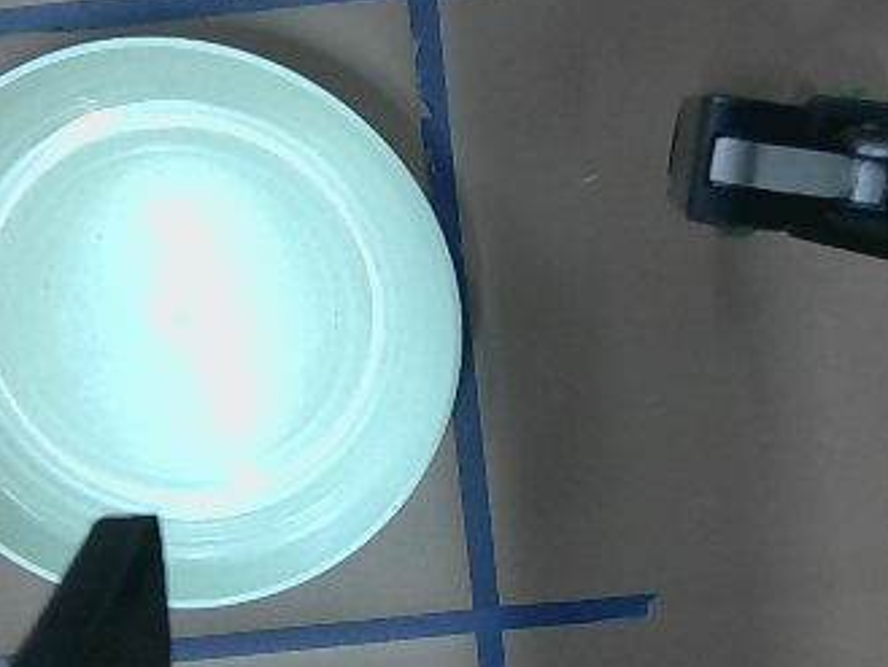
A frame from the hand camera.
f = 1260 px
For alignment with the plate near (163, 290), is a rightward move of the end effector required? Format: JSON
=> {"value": false}
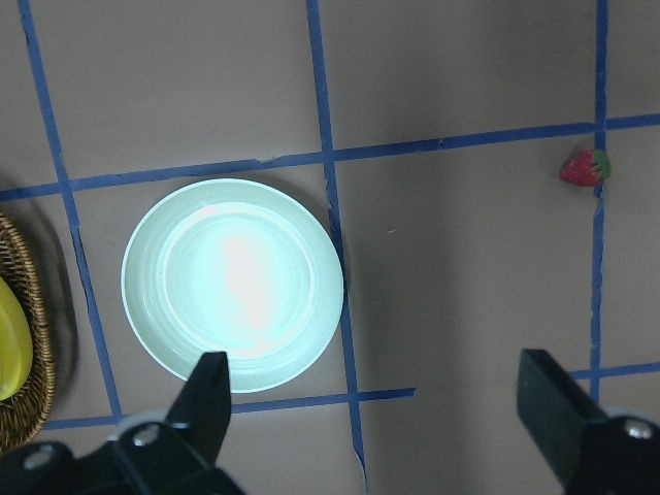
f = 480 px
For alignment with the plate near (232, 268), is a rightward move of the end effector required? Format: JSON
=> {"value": false}
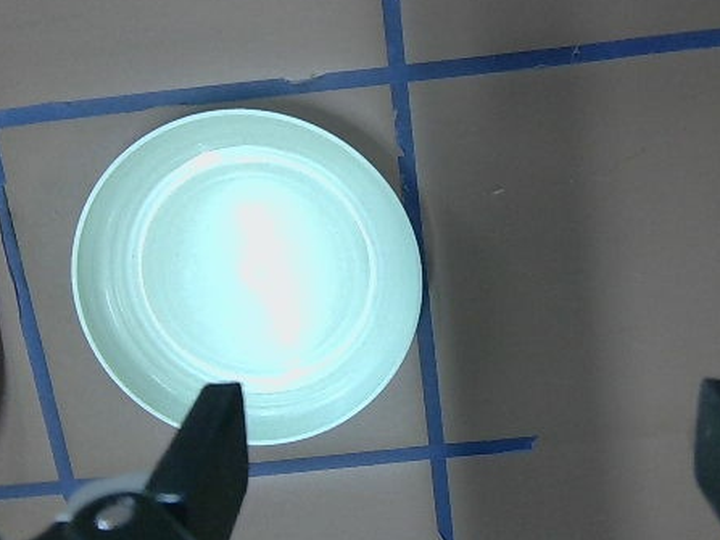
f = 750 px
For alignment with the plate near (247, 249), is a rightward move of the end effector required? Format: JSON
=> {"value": false}
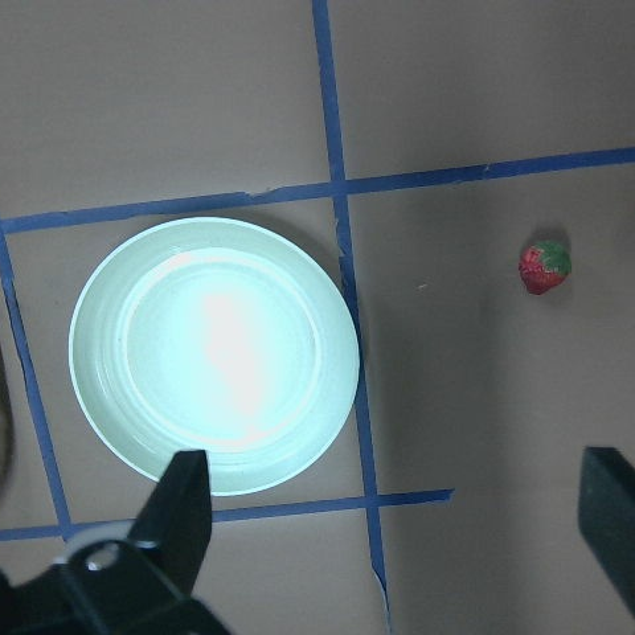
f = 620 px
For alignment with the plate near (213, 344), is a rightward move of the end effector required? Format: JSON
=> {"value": false}
